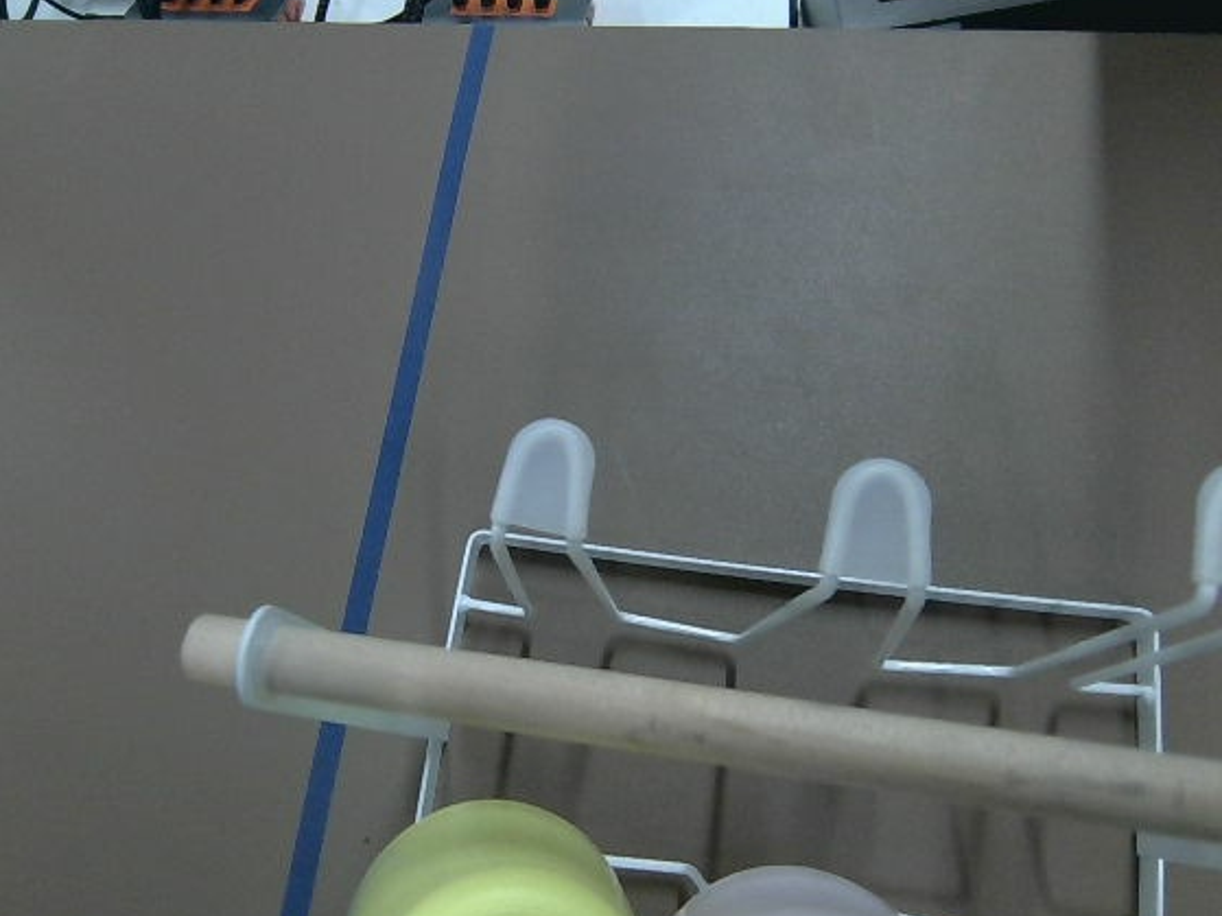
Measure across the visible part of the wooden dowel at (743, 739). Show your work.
Real span ≈ 1.3 cm
Edge pixels: (739, 768), (750, 694)
Span in pixels = √((750 - 739)² + (768 - 694)²) = 75 px
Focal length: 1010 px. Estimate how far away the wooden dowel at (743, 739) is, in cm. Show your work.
Distance from the camera = focal length × real span / span in pixels = 1010 × 1.3 / 75 = 17.5 cm
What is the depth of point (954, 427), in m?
0.36
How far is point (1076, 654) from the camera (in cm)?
33.2
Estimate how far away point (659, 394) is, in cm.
38.3
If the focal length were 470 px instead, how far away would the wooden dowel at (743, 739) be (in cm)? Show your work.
Distance from the camera = focal length × real span / span in pixels = 470 × 1.3 / 75 = 8.1 cm
